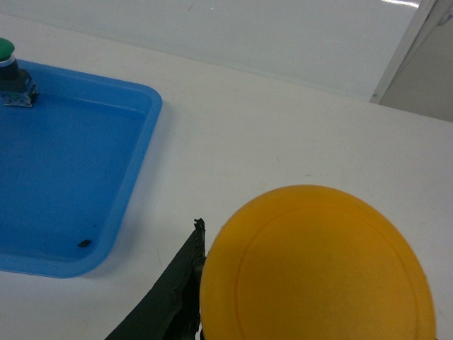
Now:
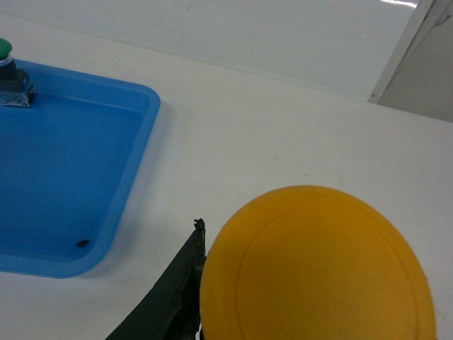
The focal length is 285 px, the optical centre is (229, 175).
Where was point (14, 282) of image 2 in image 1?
[17, 281]
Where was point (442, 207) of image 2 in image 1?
[443, 207]
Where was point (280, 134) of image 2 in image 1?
[282, 134]
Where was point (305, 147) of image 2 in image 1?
[306, 147]
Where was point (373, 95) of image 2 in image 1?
[374, 95]
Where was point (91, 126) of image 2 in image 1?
[93, 126]
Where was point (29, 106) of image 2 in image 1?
[31, 106]
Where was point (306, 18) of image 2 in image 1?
[307, 18]
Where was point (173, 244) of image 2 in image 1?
[175, 244]
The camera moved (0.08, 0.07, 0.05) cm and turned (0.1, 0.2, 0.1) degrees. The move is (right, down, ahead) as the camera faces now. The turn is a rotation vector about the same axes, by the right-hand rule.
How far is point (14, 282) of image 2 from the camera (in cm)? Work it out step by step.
Same point in image 1: (17, 281)
Lens distortion: small
With the camera's turn undone = (17, 281) rotated by (-0.1, -0.2, -0.1) degrees = (15, 282)
Parallax in x = 15 - 14 = 1 px, too small to triangulate
Depth by eye: about 24.8 cm
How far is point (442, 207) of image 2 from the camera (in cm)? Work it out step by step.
Same point in image 1: (443, 207)
Lens distortion: small
With the camera's turn undone = (443, 207) rotated by (-0.1, -0.2, -0.1) degrees = (442, 207)
Parallax in x = 442 - 442 = 0 px, too small to triangulate
Depth by eye: about 39.6 cm
